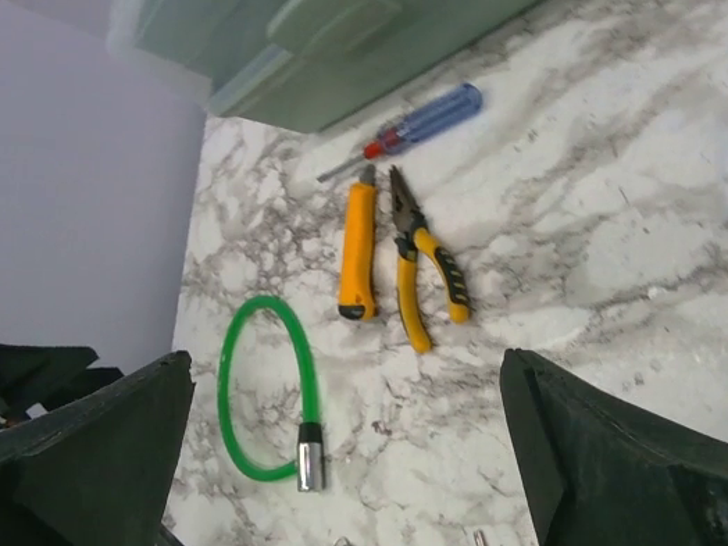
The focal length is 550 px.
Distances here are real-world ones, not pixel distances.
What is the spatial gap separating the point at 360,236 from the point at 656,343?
9.96 inches

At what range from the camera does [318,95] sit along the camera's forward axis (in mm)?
491

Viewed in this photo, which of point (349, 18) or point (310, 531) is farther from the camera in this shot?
point (310, 531)

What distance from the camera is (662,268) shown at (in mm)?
275

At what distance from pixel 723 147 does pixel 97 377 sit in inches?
21.68

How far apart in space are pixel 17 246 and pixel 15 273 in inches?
1.49

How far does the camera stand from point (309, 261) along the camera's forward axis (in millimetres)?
557

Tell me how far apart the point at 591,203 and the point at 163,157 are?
0.772 m

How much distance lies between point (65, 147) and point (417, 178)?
63.4 cm

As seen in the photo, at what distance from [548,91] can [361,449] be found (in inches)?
11.79

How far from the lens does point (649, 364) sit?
0.271 m

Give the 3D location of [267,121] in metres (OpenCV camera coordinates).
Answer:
(-0.096, -0.150, 0.548)

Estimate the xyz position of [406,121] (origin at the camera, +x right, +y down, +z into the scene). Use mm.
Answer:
(34, -121, 439)

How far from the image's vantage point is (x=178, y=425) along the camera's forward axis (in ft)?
0.448

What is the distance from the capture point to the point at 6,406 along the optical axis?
448 mm

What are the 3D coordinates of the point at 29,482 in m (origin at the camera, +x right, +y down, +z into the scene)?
(-0.049, 0.031, 0.078)

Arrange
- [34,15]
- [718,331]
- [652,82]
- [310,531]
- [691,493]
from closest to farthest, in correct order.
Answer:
[691,493] < [718,331] < [652,82] < [310,531] < [34,15]

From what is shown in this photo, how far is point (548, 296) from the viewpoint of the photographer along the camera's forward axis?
1.067 ft

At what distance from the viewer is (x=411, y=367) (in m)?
0.408

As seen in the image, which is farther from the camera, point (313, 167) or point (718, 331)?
point (313, 167)

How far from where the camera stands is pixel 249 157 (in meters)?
0.729

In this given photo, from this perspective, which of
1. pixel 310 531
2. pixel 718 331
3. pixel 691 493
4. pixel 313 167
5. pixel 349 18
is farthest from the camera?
pixel 313 167
